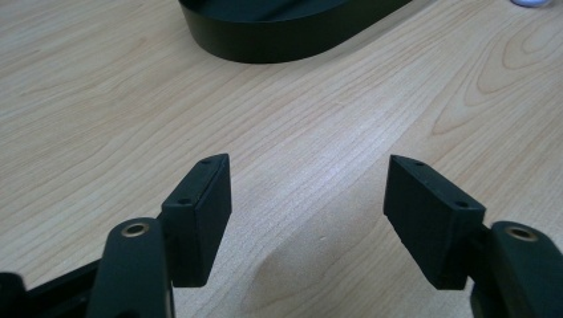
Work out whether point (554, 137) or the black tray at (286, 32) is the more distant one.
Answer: the black tray at (286, 32)
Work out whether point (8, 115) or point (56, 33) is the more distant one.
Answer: point (56, 33)
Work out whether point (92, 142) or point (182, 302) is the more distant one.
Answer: point (92, 142)
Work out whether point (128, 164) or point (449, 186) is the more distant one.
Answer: point (128, 164)
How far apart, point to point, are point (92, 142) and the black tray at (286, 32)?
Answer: 0.138 metres
